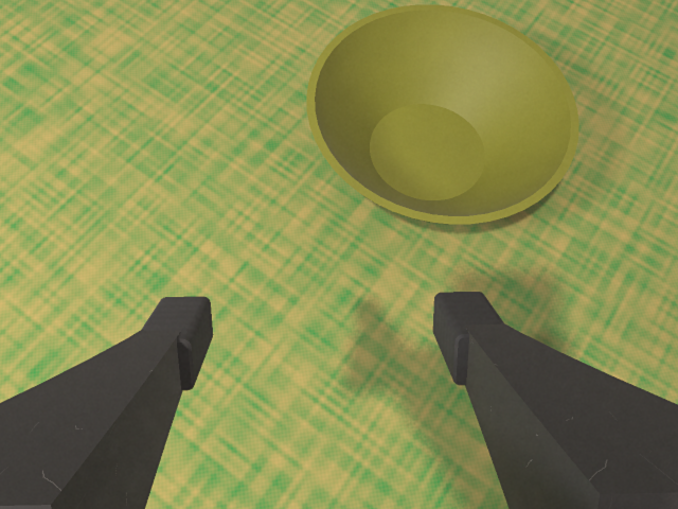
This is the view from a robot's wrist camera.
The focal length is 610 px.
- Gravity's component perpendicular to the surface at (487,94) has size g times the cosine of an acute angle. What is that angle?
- 49°.
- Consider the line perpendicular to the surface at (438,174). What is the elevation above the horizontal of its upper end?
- 90°.
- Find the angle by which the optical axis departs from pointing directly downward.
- 26°.
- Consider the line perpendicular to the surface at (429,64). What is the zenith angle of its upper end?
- 49°.
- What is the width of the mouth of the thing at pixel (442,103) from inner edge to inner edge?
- 14.9 cm.
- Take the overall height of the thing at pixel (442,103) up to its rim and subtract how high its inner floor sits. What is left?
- 4.6 cm.
